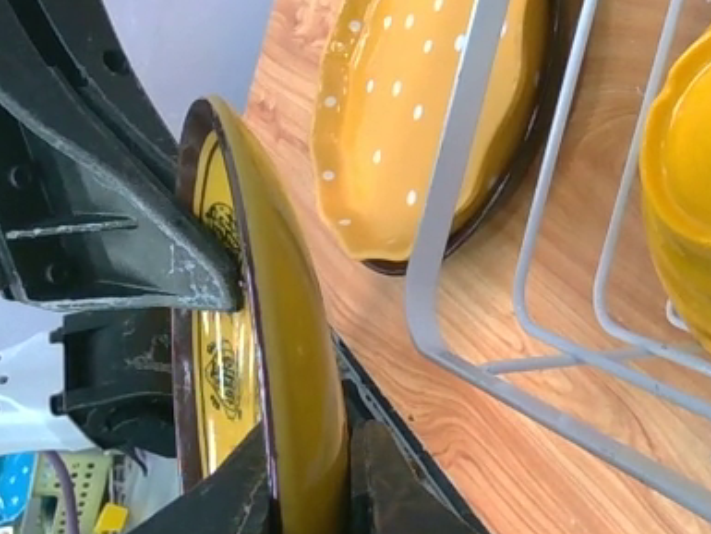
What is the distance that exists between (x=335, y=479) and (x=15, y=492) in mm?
968

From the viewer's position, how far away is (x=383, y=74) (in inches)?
17.86

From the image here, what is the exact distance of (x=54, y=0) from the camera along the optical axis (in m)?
0.226

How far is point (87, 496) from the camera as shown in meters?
0.865

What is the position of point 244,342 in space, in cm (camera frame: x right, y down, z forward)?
(-2.8, 1.9, 19.9)

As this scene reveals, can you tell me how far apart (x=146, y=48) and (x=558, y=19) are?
0.459m

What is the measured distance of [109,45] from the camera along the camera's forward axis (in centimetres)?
23.2

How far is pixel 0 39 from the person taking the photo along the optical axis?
213 mm

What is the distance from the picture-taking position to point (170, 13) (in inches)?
27.54

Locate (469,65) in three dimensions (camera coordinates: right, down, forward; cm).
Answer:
(3.1, -5.4, 22.0)

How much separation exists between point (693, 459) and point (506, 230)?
0.143 m

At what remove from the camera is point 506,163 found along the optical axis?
34.5 centimetres

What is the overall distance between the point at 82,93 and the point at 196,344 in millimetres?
76

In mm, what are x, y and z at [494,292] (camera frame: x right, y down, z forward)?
(66, 13, 378)

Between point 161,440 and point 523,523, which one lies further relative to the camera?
point 161,440

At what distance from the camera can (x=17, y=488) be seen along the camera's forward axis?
94.0 cm

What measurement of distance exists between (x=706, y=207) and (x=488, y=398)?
0.629 ft

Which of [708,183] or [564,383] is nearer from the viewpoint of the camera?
[708,183]

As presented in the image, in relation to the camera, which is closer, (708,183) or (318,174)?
(708,183)

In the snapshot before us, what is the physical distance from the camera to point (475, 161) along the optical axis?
0.346 m

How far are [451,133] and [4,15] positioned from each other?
0.407ft

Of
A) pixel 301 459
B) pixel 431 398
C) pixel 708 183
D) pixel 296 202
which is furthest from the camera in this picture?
pixel 296 202

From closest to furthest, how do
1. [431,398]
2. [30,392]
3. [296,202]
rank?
[431,398] → [30,392] → [296,202]
